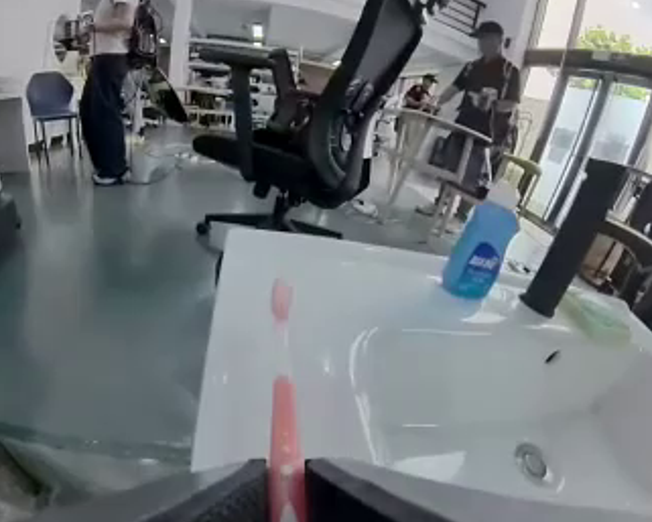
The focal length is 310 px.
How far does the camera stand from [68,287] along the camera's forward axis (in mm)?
831

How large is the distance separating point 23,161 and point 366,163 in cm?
260.8

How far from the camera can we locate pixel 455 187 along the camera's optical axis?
1.755m

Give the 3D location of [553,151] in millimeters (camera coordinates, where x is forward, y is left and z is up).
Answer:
(4220, -3497, 1772)

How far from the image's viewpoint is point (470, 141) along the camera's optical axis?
1.918 metres

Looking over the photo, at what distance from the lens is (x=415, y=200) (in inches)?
123.48

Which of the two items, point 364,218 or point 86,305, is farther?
point 364,218

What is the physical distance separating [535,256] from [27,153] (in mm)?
4444

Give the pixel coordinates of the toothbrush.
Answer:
(283, 399)

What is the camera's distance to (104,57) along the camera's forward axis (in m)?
1.381

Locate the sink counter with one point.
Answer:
(234, 370)

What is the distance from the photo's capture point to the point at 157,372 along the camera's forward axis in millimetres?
670

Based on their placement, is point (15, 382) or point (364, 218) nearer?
point (15, 382)

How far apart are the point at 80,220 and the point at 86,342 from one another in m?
0.918

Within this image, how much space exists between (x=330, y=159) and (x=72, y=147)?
3.013 meters

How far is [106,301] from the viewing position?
834 mm

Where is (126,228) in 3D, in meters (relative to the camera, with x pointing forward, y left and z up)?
(1.284, 0.935, 0.183)

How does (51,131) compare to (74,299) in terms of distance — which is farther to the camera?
(51,131)

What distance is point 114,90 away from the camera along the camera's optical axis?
151.5 cm
